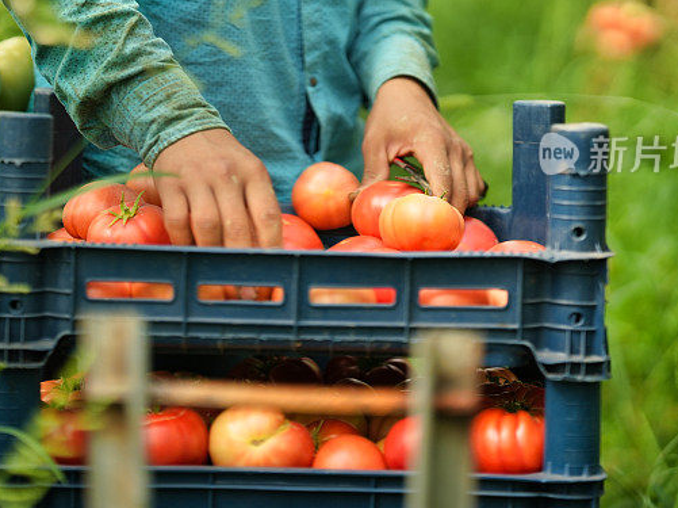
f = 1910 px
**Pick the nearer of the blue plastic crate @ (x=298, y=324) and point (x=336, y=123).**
The blue plastic crate @ (x=298, y=324)

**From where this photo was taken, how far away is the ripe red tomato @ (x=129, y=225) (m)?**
1.46 m

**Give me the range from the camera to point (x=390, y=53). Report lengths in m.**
1.83 m

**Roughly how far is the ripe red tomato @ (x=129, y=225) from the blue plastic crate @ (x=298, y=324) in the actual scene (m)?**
0.18 m

